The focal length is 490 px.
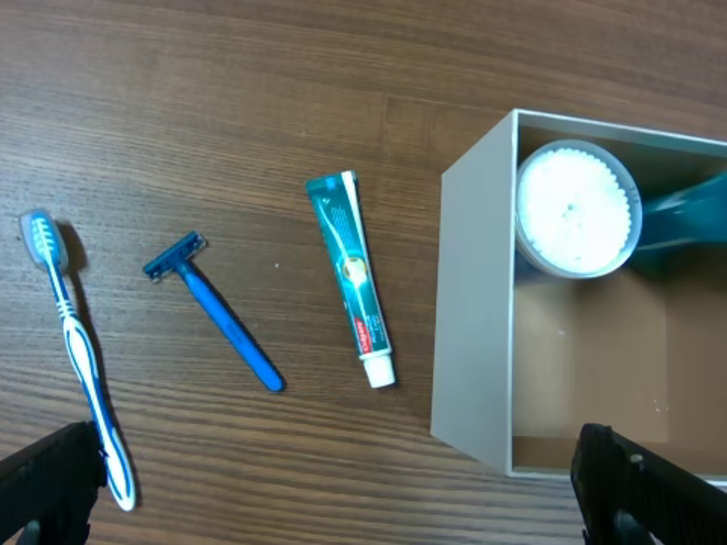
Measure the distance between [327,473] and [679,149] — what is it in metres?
0.290

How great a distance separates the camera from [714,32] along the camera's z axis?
0.432 meters

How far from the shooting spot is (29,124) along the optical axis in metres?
0.305

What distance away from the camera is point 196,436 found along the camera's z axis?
0.300 m

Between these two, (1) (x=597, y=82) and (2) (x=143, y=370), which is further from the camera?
(1) (x=597, y=82)

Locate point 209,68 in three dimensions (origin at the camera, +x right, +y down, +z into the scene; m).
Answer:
(-0.107, -0.141, 0.335)

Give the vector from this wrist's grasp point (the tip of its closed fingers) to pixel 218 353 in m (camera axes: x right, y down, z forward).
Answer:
(-0.087, 0.018, 0.215)

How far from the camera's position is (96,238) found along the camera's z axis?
0.997 feet

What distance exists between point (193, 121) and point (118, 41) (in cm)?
7.5

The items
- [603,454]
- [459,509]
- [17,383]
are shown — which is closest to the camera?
[603,454]

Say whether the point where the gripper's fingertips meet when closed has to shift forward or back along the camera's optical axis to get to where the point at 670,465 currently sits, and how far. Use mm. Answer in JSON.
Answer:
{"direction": "back", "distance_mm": 19}

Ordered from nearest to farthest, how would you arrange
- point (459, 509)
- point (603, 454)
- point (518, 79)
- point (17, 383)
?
point (603, 454) → point (17, 383) → point (459, 509) → point (518, 79)

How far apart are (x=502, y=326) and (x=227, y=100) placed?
0.235m

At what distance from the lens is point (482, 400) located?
0.858 ft

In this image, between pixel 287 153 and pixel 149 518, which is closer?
pixel 149 518

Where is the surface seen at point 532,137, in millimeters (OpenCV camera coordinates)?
(95, -76, 281)

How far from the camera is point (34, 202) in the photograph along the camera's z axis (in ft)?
0.981

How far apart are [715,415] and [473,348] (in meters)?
0.189

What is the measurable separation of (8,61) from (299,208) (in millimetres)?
213

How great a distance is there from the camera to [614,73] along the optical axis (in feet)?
1.328

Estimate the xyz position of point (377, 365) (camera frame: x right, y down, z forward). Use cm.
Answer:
(0.8, 5.8, 31.0)

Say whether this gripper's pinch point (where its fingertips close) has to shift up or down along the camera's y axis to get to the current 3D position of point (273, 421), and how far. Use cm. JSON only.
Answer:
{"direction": "down", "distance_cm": 6.1}

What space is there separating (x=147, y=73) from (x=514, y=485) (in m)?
0.375

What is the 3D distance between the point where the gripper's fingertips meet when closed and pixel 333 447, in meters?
0.235

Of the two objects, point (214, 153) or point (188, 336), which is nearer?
point (188, 336)

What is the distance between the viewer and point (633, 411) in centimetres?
36.4

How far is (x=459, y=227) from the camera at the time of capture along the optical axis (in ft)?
1.038
